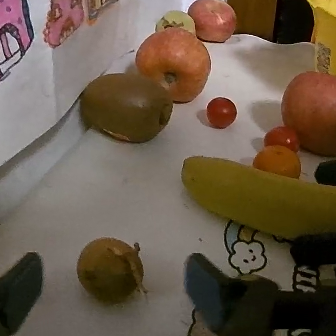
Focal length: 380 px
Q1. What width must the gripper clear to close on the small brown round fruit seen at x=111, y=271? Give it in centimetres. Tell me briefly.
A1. Just about 2.8cm.

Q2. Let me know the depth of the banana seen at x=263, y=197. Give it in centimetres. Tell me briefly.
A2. Looks like 19.1cm.

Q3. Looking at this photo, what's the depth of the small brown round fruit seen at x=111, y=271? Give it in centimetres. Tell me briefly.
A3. 15.5cm.

